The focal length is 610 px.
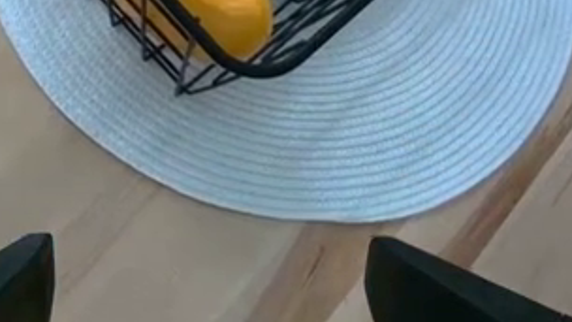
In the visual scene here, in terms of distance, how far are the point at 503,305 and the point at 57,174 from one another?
25.4 centimetres

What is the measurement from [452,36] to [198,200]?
18.4 centimetres

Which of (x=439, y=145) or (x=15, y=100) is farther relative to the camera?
(x=439, y=145)

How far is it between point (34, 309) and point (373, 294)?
57 mm

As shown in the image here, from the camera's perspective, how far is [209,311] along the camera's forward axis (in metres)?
0.307

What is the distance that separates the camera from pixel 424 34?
0.380 m

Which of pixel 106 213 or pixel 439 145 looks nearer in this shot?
pixel 106 213

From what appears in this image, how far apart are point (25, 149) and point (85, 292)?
0.078 m

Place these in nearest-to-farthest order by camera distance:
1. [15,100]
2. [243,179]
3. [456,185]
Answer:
[15,100] < [243,179] < [456,185]

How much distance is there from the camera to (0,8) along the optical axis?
30.0 cm

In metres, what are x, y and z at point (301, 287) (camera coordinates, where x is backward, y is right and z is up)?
(-0.326, 0.007, -0.066)

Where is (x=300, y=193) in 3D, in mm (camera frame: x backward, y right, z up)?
(-334, 6, -17)

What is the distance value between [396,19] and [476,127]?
78 millimetres

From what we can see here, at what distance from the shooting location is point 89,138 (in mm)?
303

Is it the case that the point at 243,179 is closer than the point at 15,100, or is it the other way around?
the point at 15,100

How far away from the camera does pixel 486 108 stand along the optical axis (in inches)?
15.09

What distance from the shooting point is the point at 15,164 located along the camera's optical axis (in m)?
0.288

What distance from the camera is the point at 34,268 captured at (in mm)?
86

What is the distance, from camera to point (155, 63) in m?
0.322

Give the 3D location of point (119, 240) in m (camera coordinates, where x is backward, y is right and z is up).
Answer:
(-0.299, -0.084, -0.040)

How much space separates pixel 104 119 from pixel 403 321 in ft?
0.792

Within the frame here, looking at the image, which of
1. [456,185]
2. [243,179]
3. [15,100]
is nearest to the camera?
[15,100]

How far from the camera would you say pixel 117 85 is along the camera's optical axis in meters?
0.313
